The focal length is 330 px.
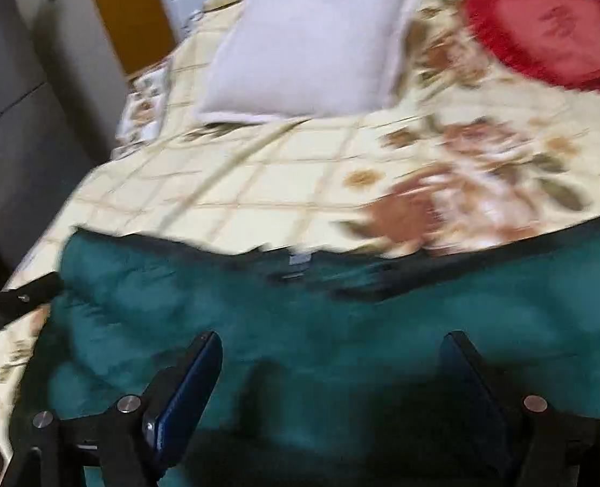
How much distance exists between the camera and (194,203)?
43.7 centimetres

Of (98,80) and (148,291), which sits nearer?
(148,291)

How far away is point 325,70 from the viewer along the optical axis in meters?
0.523

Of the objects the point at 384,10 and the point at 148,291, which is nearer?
the point at 148,291

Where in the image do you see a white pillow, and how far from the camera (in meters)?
(312,44), 0.522 meters

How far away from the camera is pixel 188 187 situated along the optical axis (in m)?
0.449

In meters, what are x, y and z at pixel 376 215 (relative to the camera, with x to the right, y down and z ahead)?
(0.075, -0.028, 0.325)

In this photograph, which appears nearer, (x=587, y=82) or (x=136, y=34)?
(x=587, y=82)

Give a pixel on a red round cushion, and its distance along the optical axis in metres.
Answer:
(544, 28), 0.490 metres

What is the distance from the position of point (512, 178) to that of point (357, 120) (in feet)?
0.863

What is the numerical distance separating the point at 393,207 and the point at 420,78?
0.449 meters

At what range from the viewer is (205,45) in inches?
26.94

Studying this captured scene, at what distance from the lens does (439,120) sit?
43.2cm

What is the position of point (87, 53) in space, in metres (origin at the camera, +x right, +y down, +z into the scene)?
(-0.966, -0.840, 1.077)

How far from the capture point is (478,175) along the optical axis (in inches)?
12.79

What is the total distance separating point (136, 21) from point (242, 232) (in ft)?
3.604

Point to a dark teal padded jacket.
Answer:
[377, 313]

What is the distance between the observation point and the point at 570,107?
1.447 feet

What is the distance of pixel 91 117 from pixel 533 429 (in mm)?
1839

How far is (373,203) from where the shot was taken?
339mm
